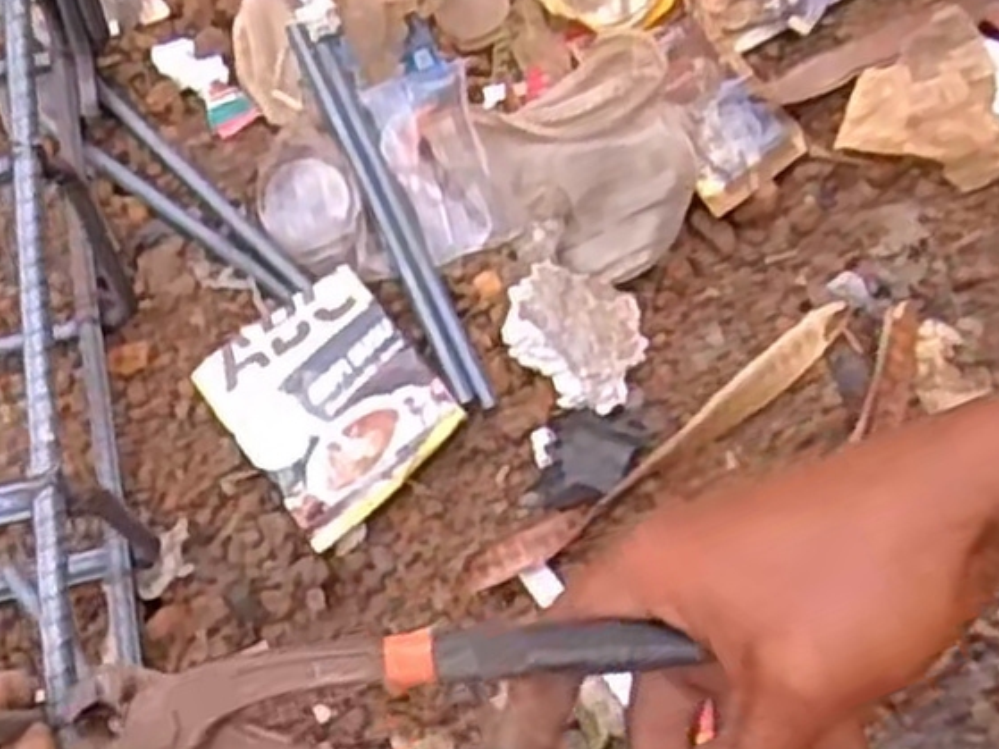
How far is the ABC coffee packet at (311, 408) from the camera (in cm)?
57.8
